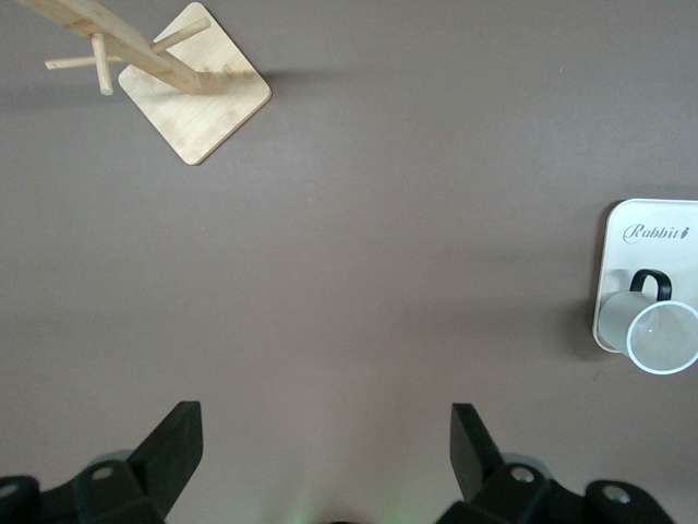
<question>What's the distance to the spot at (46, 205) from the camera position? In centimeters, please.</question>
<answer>63.1 centimeters.</answer>
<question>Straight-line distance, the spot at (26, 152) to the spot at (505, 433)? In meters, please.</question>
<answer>0.836 meters.</answer>
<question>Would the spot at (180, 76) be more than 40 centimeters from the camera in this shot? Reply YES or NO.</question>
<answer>YES.</answer>
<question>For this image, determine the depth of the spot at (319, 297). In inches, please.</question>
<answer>24.8 inches.</answer>
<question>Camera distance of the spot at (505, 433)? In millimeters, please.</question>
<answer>649 millimeters.</answer>
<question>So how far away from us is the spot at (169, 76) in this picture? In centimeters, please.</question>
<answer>51.3 centimeters.</answer>
